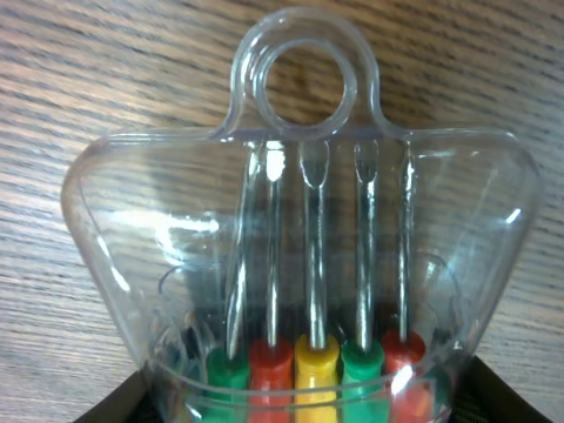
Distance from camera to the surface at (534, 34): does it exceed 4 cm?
Yes
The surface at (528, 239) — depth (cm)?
8.6 cm
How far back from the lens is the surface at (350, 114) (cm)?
7.0 cm
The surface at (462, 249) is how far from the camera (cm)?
8.5 cm
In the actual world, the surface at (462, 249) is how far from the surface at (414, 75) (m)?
0.041 m
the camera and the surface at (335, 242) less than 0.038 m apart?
No
